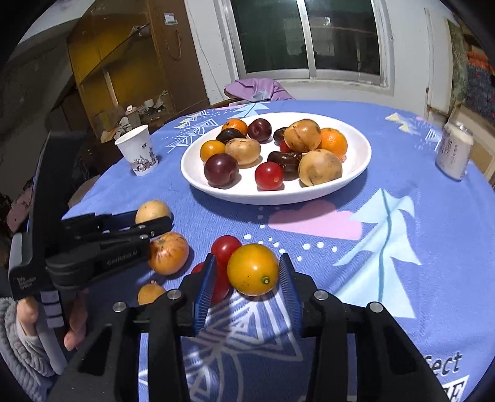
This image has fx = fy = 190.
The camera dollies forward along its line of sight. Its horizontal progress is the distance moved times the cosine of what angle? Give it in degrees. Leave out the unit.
40
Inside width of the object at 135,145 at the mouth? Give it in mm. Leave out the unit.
64
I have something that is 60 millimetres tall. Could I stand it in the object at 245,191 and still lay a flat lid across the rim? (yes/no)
no
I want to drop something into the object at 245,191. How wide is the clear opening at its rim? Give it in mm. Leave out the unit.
246
